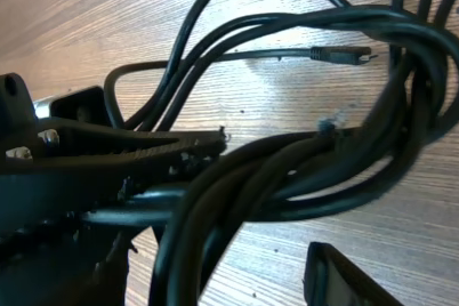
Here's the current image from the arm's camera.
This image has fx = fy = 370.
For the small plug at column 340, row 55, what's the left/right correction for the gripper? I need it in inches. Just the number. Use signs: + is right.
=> 3.0
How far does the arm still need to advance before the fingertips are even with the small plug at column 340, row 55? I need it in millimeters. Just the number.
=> 161
